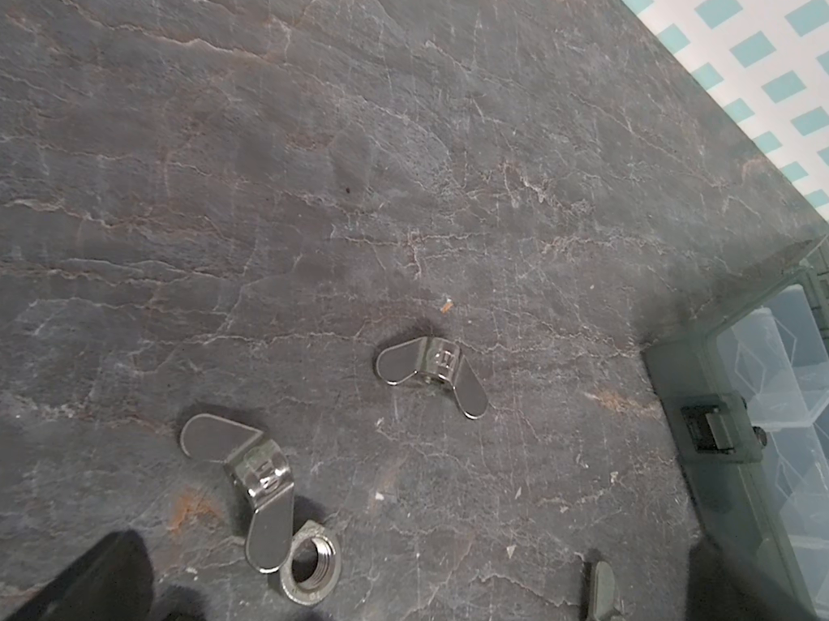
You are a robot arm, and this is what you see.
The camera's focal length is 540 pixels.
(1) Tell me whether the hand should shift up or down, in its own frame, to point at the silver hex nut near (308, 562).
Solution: down
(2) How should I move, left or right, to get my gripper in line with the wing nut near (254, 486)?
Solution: left
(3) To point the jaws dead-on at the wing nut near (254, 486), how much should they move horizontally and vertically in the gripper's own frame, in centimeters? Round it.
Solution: 5 centimeters left, then 6 centimeters down
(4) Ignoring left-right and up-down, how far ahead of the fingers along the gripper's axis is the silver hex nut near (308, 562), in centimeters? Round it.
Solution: 7 centimeters
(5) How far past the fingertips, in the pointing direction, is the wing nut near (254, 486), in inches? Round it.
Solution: 3 inches
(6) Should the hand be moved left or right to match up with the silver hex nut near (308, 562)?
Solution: left
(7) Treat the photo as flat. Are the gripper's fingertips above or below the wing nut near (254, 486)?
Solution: below
